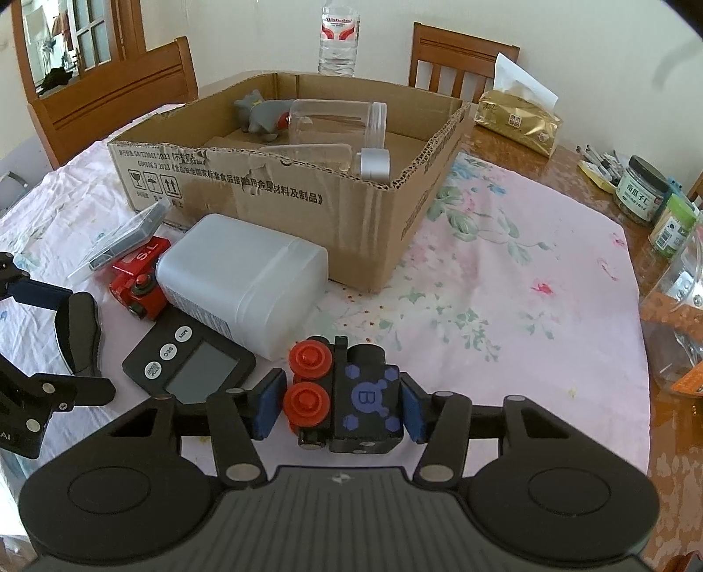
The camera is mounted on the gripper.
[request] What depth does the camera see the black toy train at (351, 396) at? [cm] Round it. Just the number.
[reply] 13
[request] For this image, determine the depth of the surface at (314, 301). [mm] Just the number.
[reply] 189
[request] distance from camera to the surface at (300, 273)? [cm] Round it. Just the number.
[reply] 16
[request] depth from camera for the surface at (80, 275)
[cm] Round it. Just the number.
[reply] 18
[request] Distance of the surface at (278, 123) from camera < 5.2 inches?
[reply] no
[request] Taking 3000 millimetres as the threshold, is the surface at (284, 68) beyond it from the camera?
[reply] no
